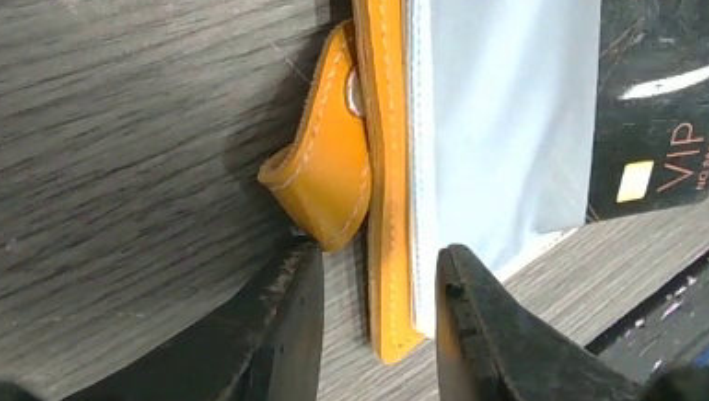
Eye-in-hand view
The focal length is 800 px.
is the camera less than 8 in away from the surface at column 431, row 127 yep
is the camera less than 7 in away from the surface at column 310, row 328 yep
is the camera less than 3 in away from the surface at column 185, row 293 nope
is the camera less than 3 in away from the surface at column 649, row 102 nope
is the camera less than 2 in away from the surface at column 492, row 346 nope
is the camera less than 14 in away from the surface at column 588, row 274 yep
